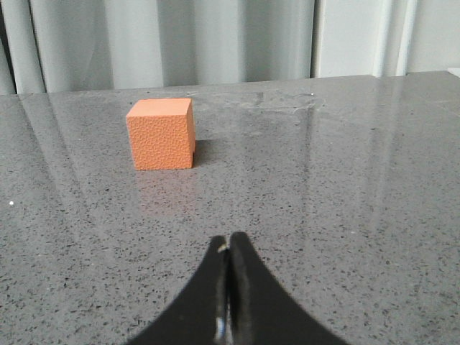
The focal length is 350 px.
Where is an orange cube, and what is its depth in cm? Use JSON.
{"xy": [160, 123], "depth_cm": 35.0}
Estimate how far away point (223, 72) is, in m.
0.716
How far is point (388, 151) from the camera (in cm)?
39.3
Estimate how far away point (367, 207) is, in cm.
29.4
